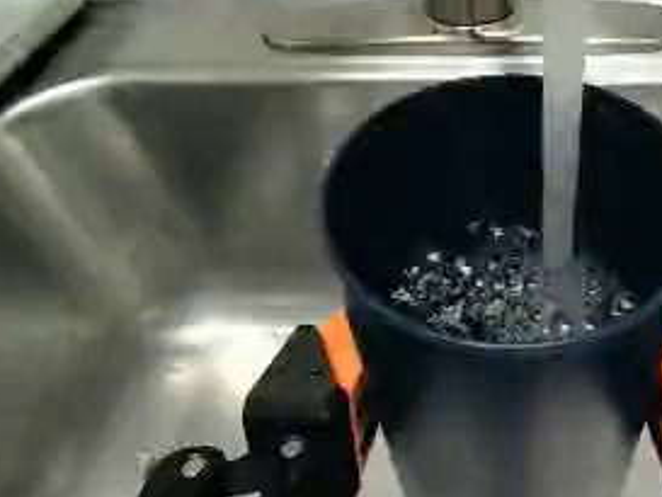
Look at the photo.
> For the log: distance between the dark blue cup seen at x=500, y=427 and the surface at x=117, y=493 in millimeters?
374 mm
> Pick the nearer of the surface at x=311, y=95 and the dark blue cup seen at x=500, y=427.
The dark blue cup seen at x=500, y=427
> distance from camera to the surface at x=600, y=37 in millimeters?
305 mm
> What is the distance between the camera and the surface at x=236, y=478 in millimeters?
137 mm
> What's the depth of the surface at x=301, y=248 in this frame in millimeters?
428 mm
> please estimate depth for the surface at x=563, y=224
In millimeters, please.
136 mm
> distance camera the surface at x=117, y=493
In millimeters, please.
420 mm
